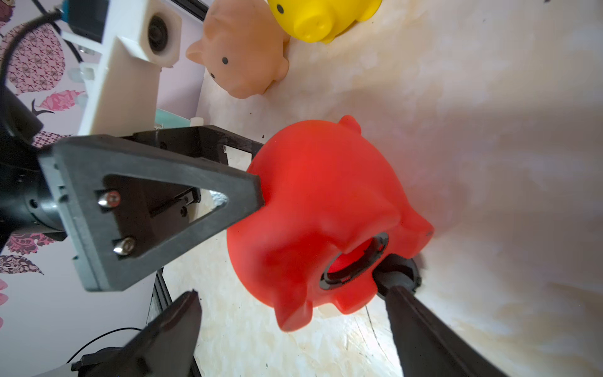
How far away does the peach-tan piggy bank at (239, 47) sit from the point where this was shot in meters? About 0.243 m.
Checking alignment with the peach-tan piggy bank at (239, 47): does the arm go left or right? Left.
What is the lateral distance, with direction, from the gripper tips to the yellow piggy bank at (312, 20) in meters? Right: 0.014 m.
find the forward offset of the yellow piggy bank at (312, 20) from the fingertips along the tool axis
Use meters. About 0.155 m.
